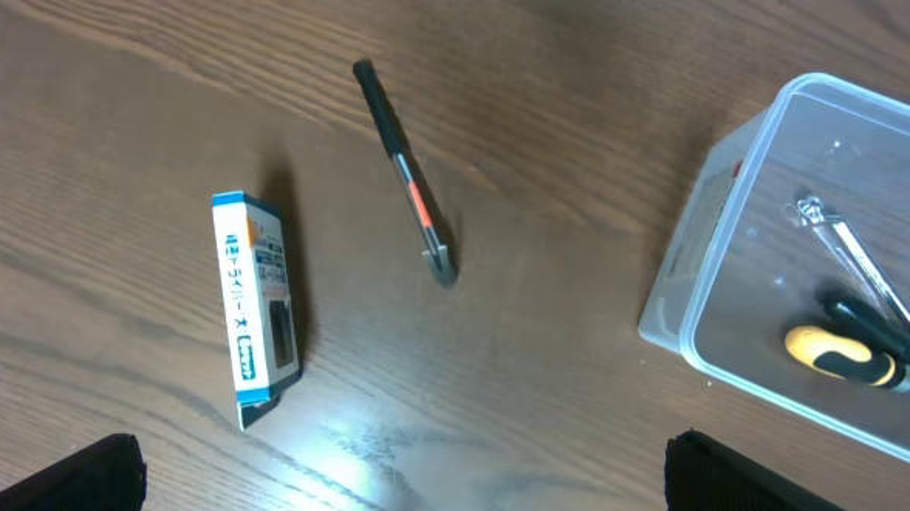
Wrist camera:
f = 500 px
1. Estimate the left/right move needed to align the gripper with the orange strip.
0.4 centimeters to the left
2. What lateral offset do the fingertips have to make up to be aligned with the container @ (749,264)?
25.2 centimeters to the right
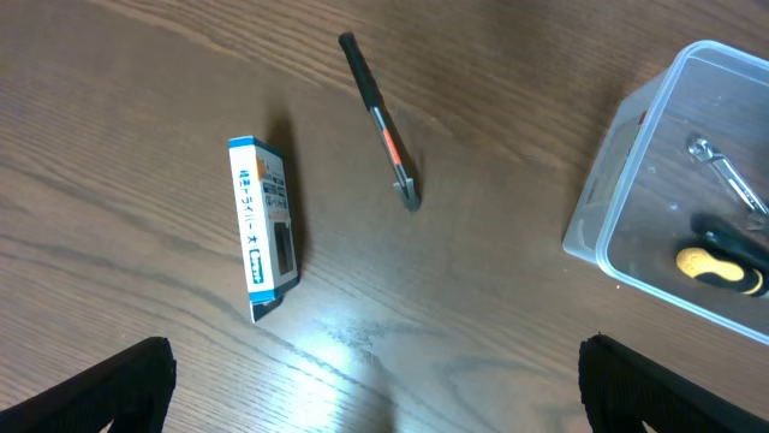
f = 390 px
3. Estimate the left/right move needed to align the gripper with the container @ (653,187).
25.7 centimeters to the right
4. What lateral offset do the fingertips have to make up to be aligned with the fat yellow-and-black handle?
29.2 centimeters to the right
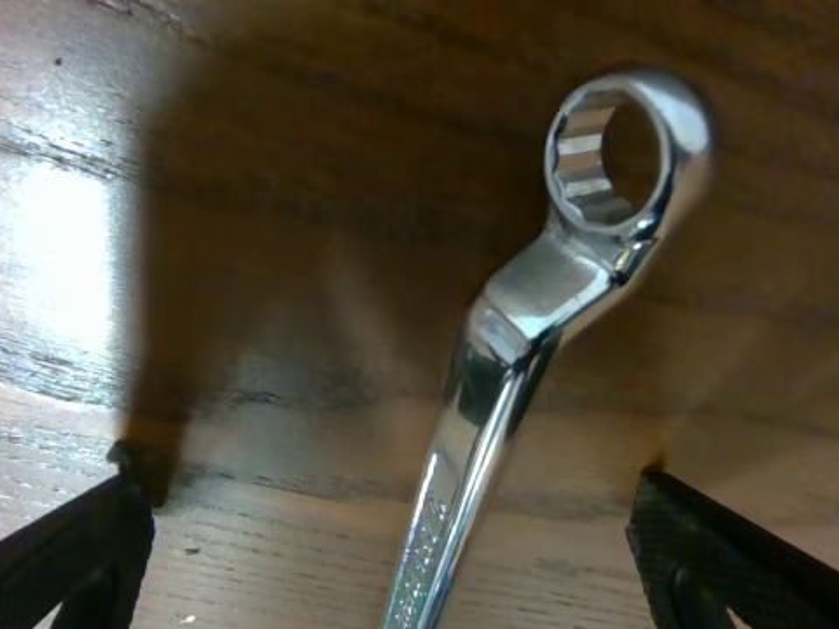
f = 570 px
5. Estimate the left/right move needed to align the gripper with the wrench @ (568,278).
2.2 centimeters to the right
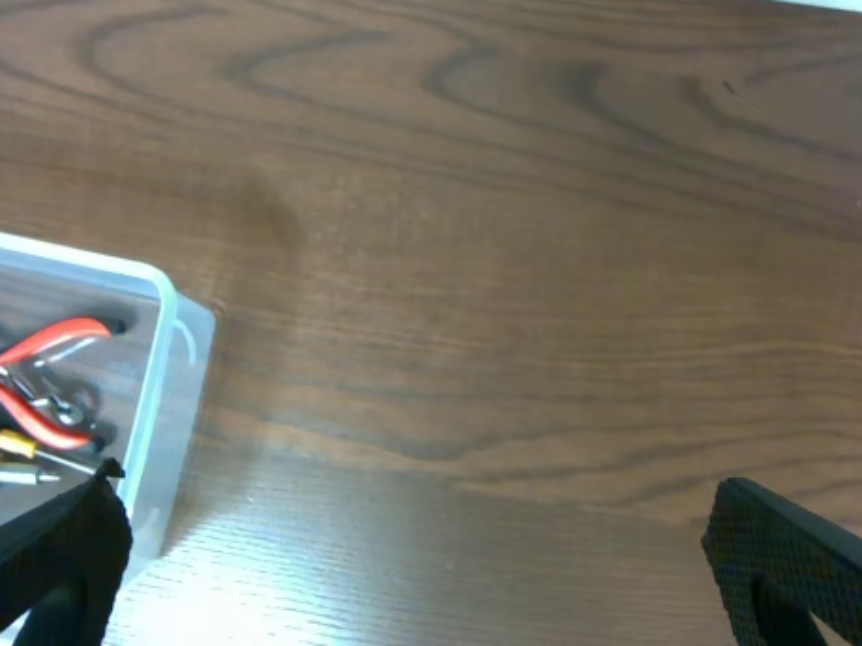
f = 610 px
6. Estimate the left/right move needed to align the gripper with the container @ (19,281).
25.9 centimeters to the left
